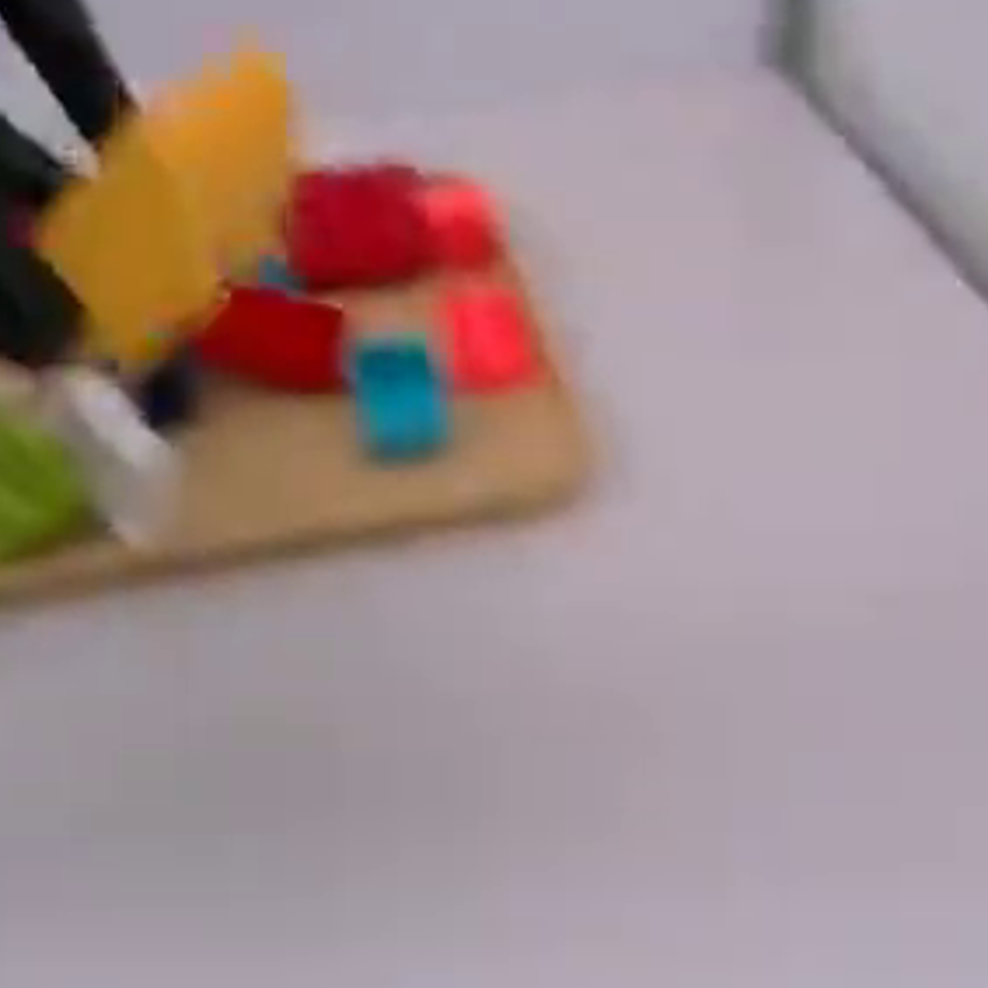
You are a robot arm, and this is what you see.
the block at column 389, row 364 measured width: 32 millimetres
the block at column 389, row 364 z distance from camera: 524 millimetres
